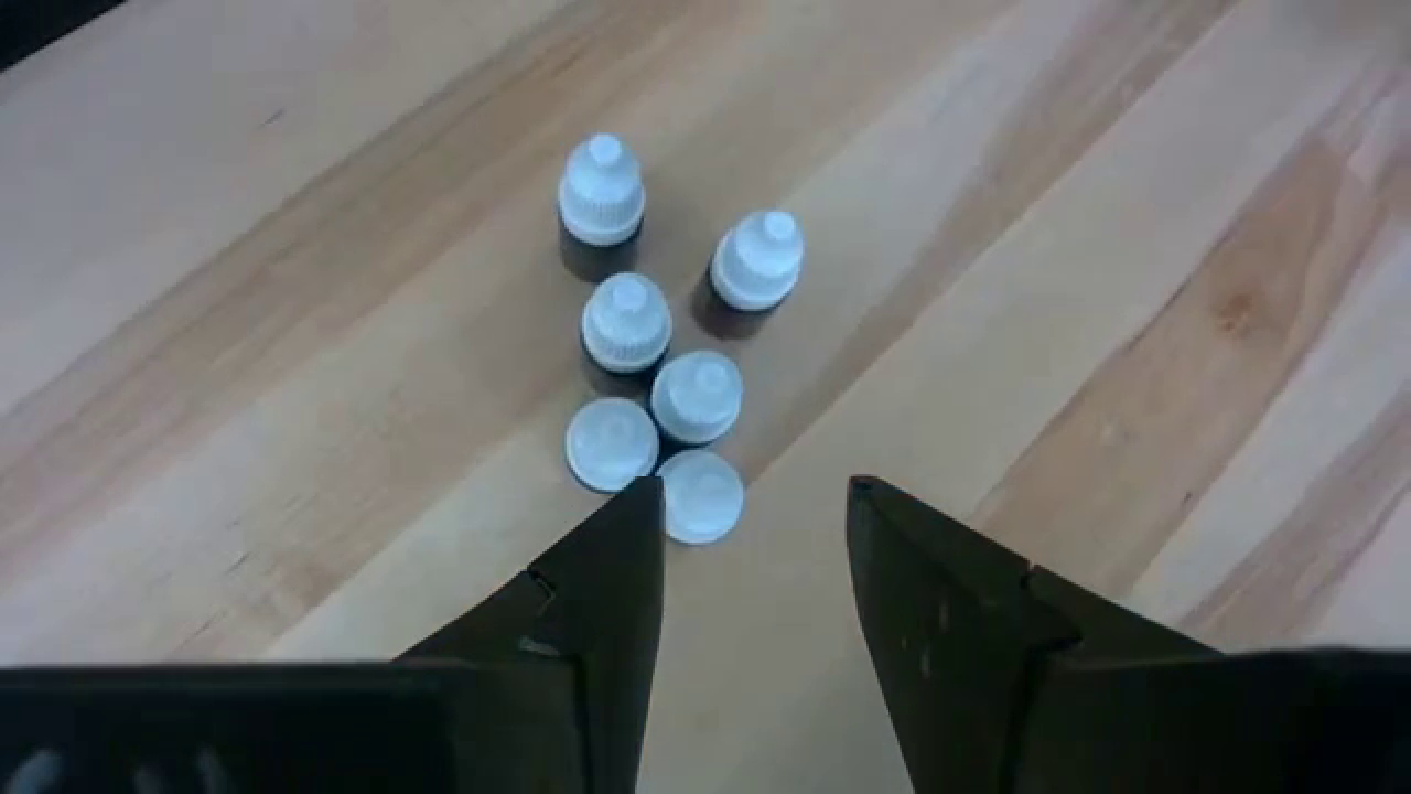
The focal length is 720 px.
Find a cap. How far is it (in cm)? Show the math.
Position in the image: (600, 186)
Edges: (558, 189), (642, 189)
Span in the image = 642 - 558 = 84 px
Actual span ≈ 1.7 cm
Depth = focal length * actual span / span in the image = 720 * 1.7 / 84 = 14.6 cm
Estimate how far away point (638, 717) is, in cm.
8.6
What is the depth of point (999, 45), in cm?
20.9
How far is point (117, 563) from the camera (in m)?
0.148
